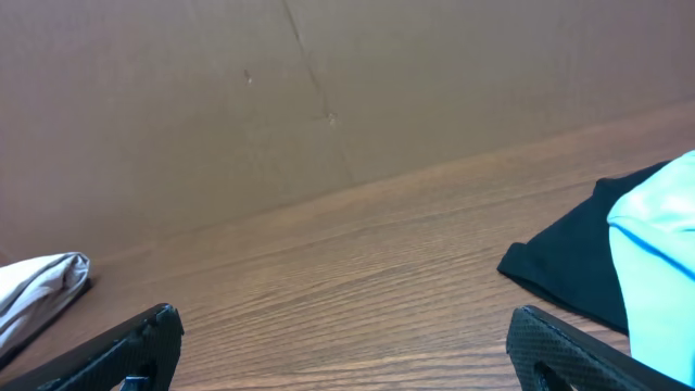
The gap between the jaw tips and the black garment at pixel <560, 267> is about 30.5 cm.
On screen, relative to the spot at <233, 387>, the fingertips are higher.
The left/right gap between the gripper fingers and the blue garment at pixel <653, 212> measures 28.0 cm to the right.
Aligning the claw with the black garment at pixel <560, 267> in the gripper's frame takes 19.8 cm to the right and 12.4 cm down.
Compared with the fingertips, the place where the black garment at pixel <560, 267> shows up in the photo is higher.
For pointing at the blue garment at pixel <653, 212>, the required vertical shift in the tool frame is down.
